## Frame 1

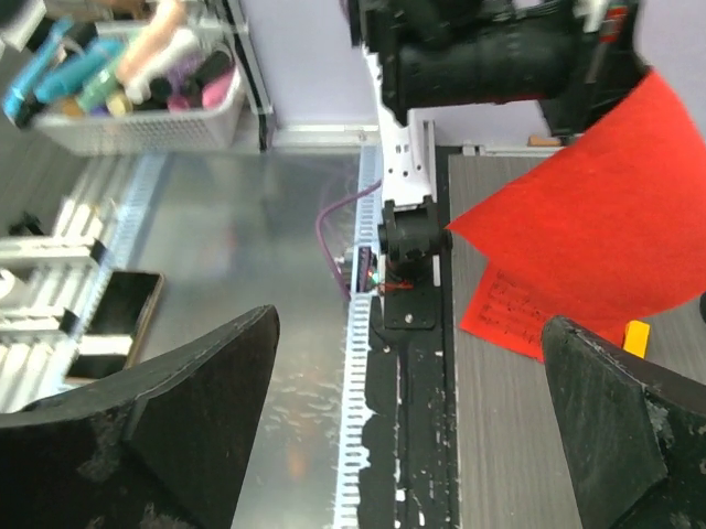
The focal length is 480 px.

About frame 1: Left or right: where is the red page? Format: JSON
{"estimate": "right"}
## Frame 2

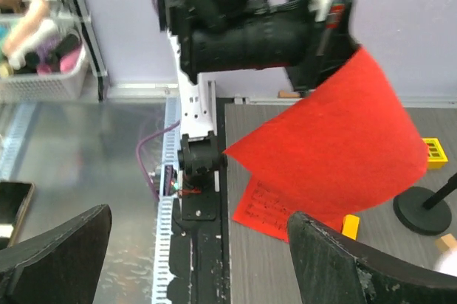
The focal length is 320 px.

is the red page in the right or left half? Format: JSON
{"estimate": "right"}
